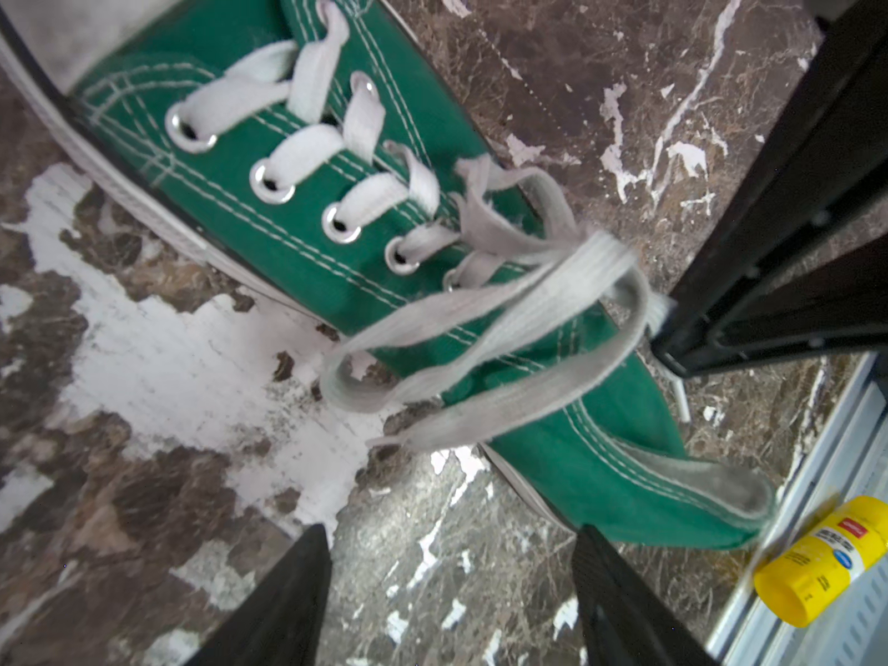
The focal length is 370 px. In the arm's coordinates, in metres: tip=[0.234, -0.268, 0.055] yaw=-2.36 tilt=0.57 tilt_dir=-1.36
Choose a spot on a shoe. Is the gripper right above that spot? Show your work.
Shoe: at (269, 126)
Spot straight below the gripper: (401, 479)
Error right in the picture: about -0.041 m
Error up in the picture: about 0.095 m
Picture right, in the arm's axes = (cos(yaw), sin(yaw)) = (cos(-2.36), sin(-2.36)) = (-0.710, -0.704)
Picture up, in the arm's axes = (-sin(yaw), cos(yaw)) = (0.704, -0.710)
Move = error right * picture right + error up * picture up = -0.041 * (-0.710, -0.704) + 0.095 * (0.704, -0.710) = (0.096, -0.039) m
Goal = tip + move = (0.234, -0.268) + (0.096, -0.039) = (0.330, -0.307) m
Length of the move = sqrt(0.096^2 + (-0.039)^2) = 0.104 m
Lined up (within 0.02 m)? 0.104 >= 0.02, so no
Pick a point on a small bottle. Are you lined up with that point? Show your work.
Small bottle: at (805, 579)
Spot straight below the gripper: (401, 479)
Error right in the picture: about 0.212 m
Error up in the picture: about -0.069 m
Picture right, in the arm's axes = (cos(yaw), sin(yaw)) = (cos(-2.36), sin(-2.36)) = (-0.710, -0.704)
Picture up, in the arm's axes = (-sin(yaw), cos(yaw)) = (0.704, -0.710)
Move = error right * picture right + error up * picture up = 0.212 * (-0.710, -0.704) + (-0.069) * (0.704, -0.710) = (-0.199, -0.100) m
Goal = tip + move = (0.234, -0.268) + (-0.199, -0.100) = (0.035, -0.368) m
Length of the move = sqrt((-0.199)^2 + (-0.100)^2) = 0.223 m
Lined up (within 0.02 m)? 0.223 >= 0.02, so no
